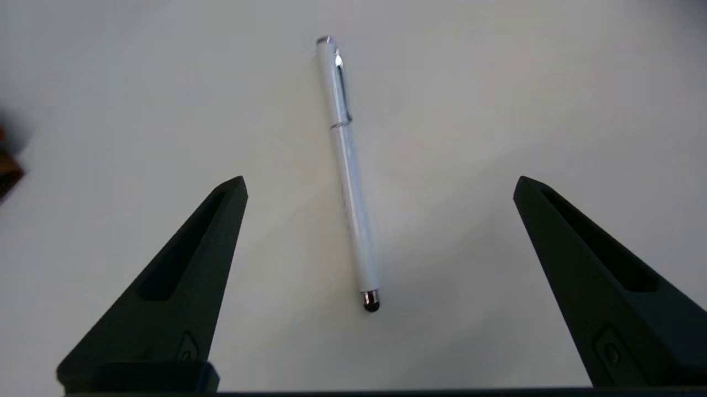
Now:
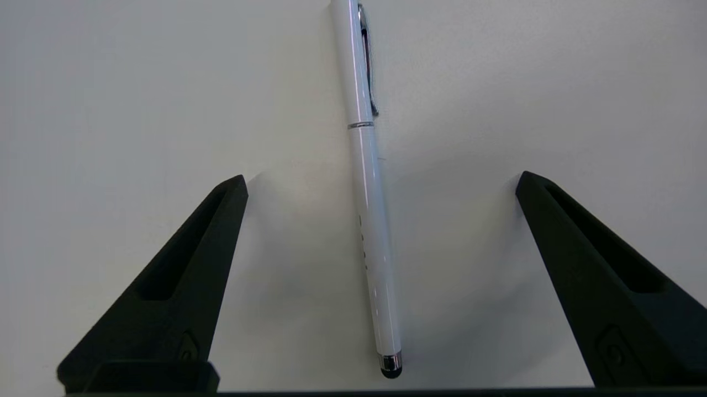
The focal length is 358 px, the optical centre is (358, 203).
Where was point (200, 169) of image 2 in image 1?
[223, 172]
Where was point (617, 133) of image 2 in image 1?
[504, 128]
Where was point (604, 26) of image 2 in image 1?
[485, 63]
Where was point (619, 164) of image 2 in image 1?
[508, 148]
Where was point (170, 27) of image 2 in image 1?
[206, 81]
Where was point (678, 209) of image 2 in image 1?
[553, 176]
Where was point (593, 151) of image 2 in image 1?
[490, 141]
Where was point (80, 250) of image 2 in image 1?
[135, 235]
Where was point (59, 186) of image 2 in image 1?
[124, 190]
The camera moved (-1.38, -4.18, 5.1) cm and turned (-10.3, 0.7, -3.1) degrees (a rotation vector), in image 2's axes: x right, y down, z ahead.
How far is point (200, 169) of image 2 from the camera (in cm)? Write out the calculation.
Same point in image 1: (223, 172)
Lens distortion: small
With the camera's turn undone = (223, 172) rotated by (10.3, -0.7, 3.1) degrees = (217, 97)
Disparity in y = 97 - 169 = -72 px
Pixels from centre = 97 - 203 = -106 px
Depth = (focal length × move down - pixels from centre × move ahead) / disparity = (358 × (-4.18) - (-106) × 5.1) / (-72) = (-1496.44 - (-540.6)) / (-72) = -955.84 / (-72) = 13.3 cm
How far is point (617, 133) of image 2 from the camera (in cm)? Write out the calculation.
Same point in image 1: (504, 128)
Lens distortion: small
With the camera's turn undone = (504, 128) rotated by (10.3, -0.7, 3.1) degrees = (512, 67)
Disparity in x = 512 - 617 = -105 px
Pixels from centre = 512 - 358 = 154 px
Depth = (focal length × move right - pixels from centre × move ahead) / disparity = (358 × (-1.38) - 154 × 5.1) / (-105) = (-494.04 - 785.4) / (-105) = -1279.44 / (-105) = 12.2 cm
